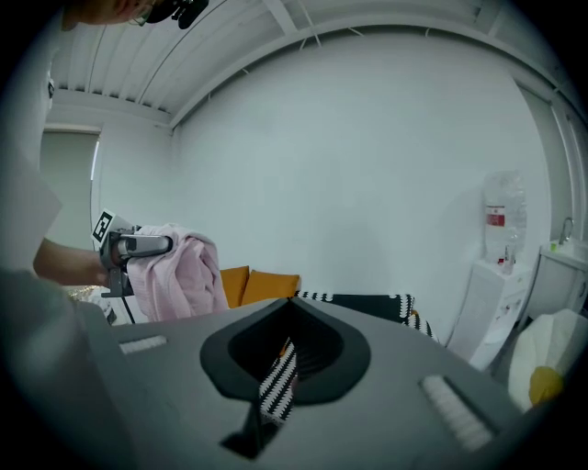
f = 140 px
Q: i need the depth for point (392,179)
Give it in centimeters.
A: Around 74.0 centimeters.
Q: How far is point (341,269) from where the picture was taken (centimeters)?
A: Around 93.5 centimeters.
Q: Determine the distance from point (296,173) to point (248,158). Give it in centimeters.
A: Around 49.7 centimeters.
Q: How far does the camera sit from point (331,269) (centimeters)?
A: Around 96.2 centimeters.
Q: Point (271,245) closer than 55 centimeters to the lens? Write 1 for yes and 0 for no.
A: 0
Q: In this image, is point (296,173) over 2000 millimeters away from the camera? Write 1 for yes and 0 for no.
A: 0
